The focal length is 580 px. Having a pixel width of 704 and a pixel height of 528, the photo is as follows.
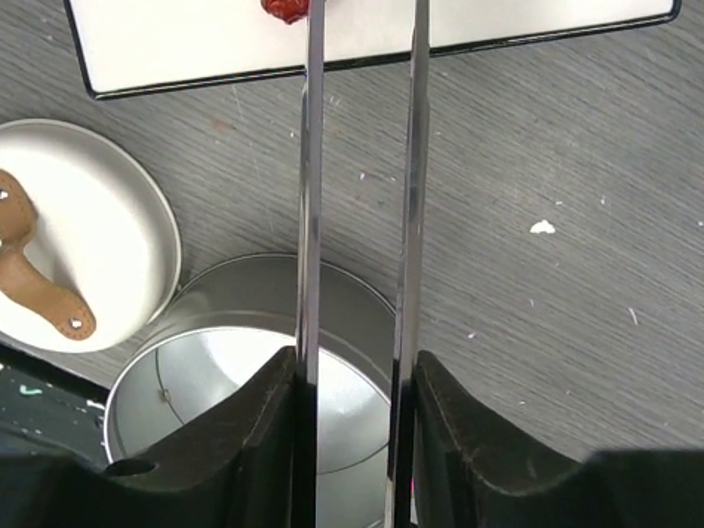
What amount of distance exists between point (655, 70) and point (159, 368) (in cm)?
26.8

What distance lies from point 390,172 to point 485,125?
0.144ft

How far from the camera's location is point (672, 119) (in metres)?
0.234

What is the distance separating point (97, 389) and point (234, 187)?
5.82 inches

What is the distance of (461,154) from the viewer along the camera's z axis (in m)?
0.247

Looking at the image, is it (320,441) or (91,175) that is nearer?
(91,175)

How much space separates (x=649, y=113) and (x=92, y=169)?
229 millimetres

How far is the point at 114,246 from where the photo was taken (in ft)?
0.835

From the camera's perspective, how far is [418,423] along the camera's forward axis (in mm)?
106

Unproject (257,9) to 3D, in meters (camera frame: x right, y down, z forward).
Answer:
(-0.034, -0.092, 0.215)

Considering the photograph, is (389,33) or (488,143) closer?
(389,33)

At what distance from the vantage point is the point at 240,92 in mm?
245

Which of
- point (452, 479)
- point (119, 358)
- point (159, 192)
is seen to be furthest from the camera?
point (119, 358)

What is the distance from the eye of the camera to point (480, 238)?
10.32 inches

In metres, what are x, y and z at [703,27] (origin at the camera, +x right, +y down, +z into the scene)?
(0.133, -0.089, 0.220)

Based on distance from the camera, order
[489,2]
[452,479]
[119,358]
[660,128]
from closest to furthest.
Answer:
1. [452,479]
2. [489,2]
3. [660,128]
4. [119,358]

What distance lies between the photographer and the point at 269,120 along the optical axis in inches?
9.78

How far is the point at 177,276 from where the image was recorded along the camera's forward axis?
0.279 metres

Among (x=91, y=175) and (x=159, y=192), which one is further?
(x=159, y=192)

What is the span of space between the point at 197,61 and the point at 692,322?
247 mm

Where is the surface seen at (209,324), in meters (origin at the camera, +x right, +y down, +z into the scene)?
(-0.054, 0.023, 0.221)

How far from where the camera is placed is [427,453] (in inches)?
3.27

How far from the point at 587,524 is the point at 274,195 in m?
0.238
